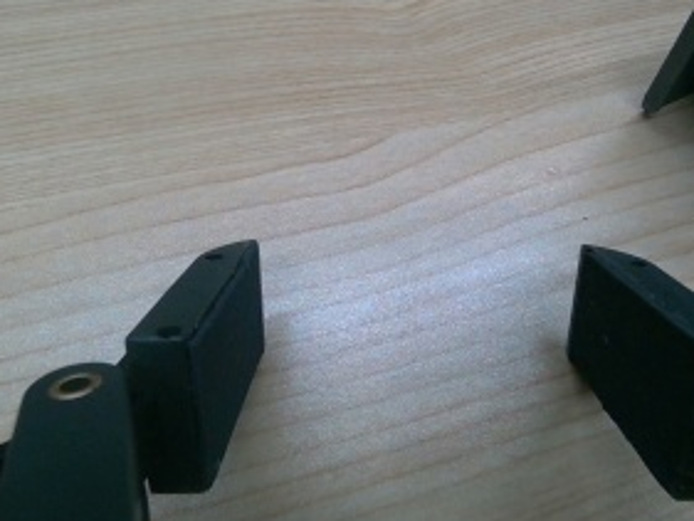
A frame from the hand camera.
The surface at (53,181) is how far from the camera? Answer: Around 12.8 centimetres.
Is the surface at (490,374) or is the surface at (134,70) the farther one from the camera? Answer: It would be the surface at (134,70).
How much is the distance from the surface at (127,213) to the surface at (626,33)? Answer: It's about 14.4 centimetres.
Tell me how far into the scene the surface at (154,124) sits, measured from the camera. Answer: Maybe 13.6 centimetres.
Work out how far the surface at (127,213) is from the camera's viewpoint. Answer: About 12.4 centimetres from the camera.
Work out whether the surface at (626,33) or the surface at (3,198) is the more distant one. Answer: That's the surface at (626,33).
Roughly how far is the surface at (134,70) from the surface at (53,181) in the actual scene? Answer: Around 3.9 centimetres.
